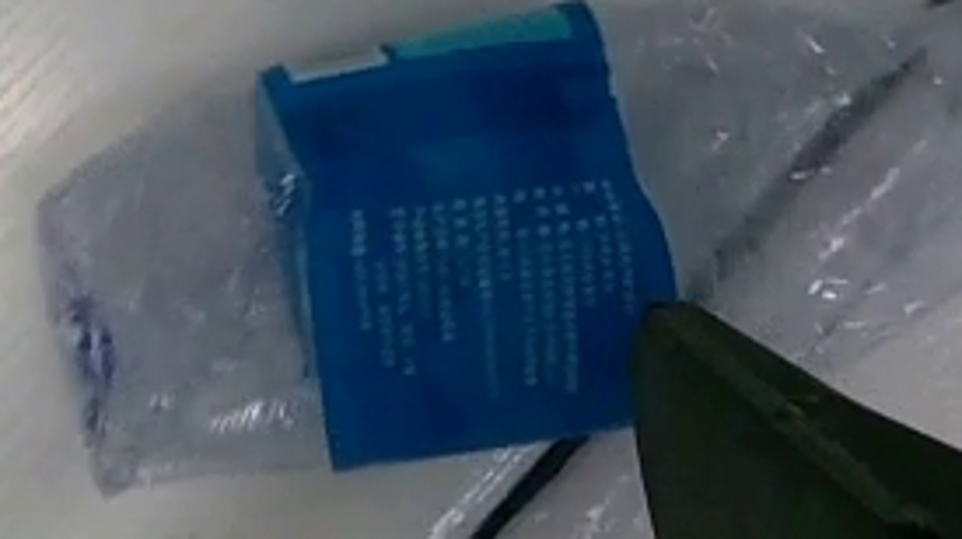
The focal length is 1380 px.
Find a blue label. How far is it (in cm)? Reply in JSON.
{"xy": [470, 232], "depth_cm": 22.6}
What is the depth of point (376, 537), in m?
0.276
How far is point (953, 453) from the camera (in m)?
0.098
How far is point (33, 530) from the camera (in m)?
0.270
